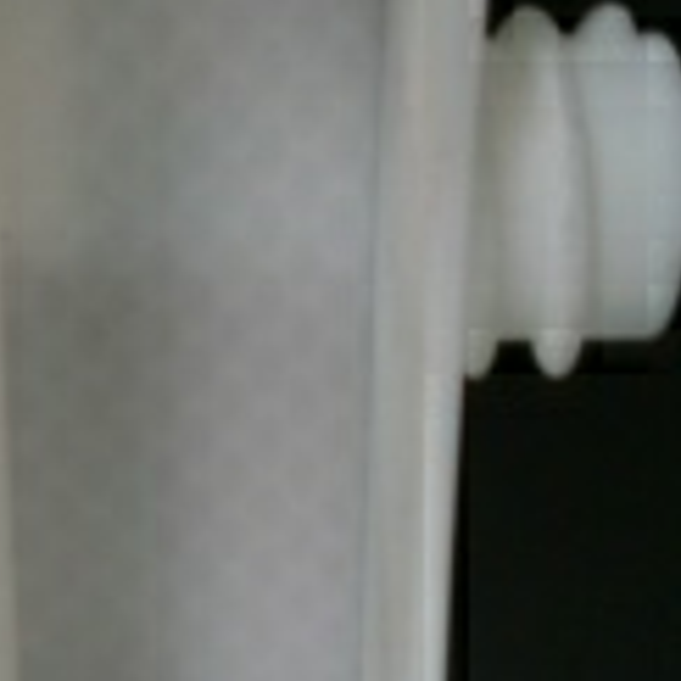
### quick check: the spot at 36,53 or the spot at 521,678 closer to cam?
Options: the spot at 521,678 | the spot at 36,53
the spot at 36,53

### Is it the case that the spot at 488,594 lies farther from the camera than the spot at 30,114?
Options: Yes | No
Yes

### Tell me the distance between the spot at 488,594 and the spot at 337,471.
3 cm

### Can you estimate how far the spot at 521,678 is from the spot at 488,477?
2 cm

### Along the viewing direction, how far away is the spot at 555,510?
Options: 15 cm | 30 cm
15 cm

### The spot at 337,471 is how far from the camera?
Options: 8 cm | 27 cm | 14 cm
14 cm

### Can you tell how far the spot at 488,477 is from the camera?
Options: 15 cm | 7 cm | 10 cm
15 cm

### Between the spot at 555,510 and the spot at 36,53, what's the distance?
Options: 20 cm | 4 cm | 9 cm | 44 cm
9 cm

